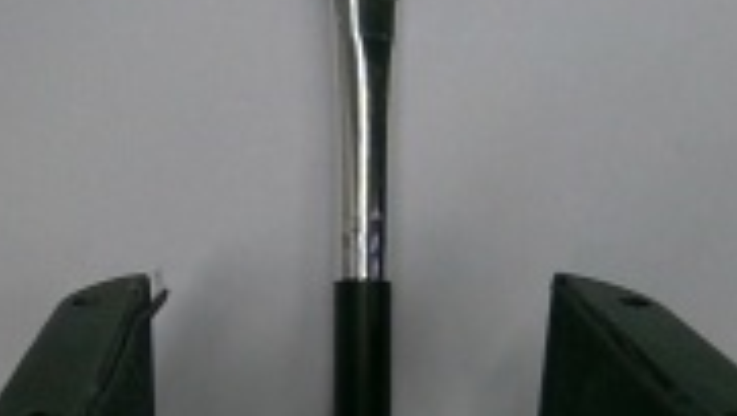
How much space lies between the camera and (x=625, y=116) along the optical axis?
13.0cm

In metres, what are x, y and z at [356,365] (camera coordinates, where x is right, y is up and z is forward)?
(-0.002, -0.021, 0.117)

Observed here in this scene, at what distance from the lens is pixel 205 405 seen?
11.6 cm

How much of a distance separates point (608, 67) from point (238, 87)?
0.052m

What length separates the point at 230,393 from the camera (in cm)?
11.7

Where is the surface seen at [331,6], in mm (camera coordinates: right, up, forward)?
(-6, 28, 129)

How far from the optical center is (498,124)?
0.419 ft

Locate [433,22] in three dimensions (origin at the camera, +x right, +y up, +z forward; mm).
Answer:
(9, 26, 130)

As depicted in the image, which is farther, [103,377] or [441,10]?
[441,10]

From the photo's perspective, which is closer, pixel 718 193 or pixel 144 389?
pixel 144 389

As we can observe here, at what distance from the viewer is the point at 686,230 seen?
12.7cm

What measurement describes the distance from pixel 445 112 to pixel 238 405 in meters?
0.050

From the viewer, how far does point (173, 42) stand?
126 millimetres

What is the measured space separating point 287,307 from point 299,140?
0.92 inches

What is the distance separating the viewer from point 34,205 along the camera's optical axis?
0.391 feet

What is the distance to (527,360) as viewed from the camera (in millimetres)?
122

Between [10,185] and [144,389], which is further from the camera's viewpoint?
[10,185]

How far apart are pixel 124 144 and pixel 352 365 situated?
44 millimetres

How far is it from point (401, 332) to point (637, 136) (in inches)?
1.68

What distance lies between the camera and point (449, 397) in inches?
4.72
